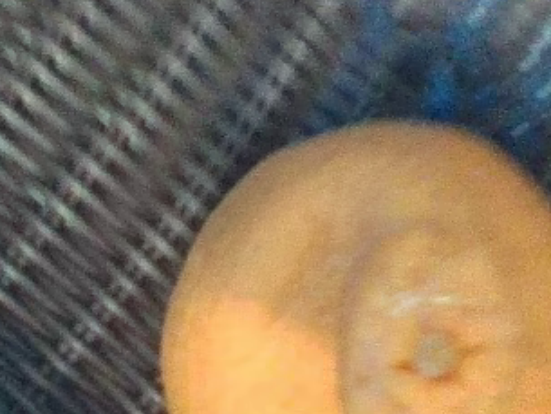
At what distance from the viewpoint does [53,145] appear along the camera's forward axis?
0.743 ft

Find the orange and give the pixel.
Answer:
(389, 337)

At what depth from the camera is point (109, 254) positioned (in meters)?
0.227

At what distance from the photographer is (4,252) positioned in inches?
8.89

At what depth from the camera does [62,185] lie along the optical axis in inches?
8.93
